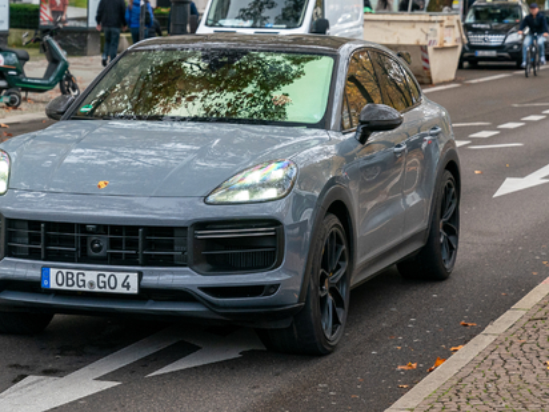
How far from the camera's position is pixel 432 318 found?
742cm

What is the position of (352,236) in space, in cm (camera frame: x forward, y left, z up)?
(666, -40, -16)

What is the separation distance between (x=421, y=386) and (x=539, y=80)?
25.2m

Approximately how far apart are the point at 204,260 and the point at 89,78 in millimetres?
20007

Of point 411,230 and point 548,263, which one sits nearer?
point 411,230

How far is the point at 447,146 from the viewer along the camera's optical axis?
8416 mm

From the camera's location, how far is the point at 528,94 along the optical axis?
26.1 meters

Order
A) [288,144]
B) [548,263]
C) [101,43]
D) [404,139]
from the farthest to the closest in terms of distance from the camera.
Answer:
[101,43], [548,263], [404,139], [288,144]

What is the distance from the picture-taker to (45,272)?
19.2 ft

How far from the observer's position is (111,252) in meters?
5.83

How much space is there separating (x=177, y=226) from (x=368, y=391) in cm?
114

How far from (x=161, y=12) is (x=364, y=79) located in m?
33.9

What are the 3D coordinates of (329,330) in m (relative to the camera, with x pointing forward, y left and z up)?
(6.45, -0.27, -0.61)

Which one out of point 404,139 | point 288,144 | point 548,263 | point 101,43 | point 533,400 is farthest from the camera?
point 101,43

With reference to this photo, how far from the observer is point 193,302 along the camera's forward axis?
5.86 meters

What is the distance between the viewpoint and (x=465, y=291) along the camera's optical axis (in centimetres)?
815

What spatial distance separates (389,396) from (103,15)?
2164cm

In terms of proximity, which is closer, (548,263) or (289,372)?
(289,372)

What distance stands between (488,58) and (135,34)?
941 cm

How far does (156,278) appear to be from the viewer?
5.78m

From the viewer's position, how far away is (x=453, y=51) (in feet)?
94.0

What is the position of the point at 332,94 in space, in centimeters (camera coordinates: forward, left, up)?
(700, -31, 60)

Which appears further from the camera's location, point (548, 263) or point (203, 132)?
point (548, 263)
